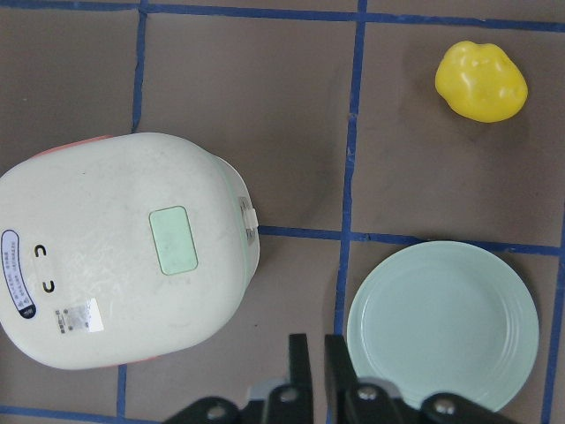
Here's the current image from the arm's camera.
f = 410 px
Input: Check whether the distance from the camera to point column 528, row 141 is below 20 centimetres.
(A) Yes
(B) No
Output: B
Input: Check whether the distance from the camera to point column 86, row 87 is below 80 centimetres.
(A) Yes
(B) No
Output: A
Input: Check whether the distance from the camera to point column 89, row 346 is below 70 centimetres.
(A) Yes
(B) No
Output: A
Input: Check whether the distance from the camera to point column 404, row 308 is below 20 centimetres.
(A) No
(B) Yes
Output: A
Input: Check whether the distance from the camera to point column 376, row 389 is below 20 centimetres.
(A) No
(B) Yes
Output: B
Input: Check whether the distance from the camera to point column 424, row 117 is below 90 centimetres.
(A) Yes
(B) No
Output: A
